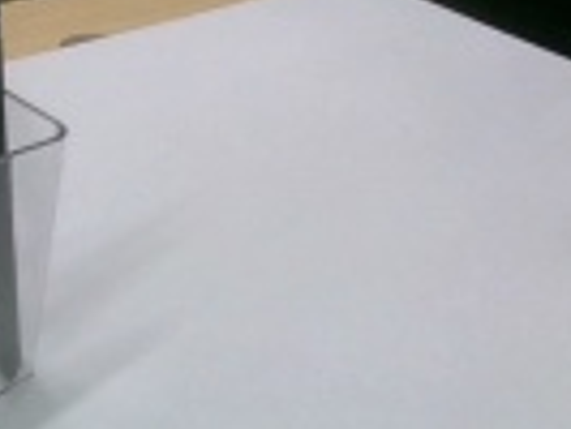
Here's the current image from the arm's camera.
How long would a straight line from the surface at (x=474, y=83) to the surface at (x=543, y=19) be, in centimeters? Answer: 79.7 cm
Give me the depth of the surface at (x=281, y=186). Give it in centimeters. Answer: 41.8 cm
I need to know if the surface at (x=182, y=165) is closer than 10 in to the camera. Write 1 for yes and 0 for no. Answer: 0
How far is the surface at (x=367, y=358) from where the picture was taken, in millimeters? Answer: 332 mm
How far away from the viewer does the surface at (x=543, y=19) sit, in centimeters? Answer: 130.6 cm
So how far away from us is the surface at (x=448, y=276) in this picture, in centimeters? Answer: 38.6 cm
